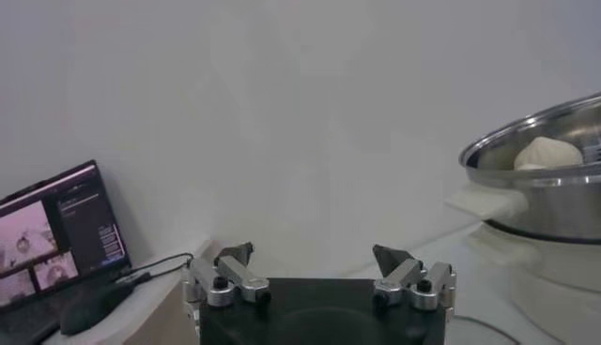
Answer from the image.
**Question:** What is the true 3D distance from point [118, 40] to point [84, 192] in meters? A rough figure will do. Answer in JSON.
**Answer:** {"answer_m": 0.35}

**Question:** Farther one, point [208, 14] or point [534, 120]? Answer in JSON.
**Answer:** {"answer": "point [208, 14]"}

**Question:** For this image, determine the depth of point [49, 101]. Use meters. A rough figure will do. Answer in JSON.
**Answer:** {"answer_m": 0.70}

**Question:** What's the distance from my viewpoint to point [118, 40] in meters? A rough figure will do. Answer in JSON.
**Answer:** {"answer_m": 0.67}

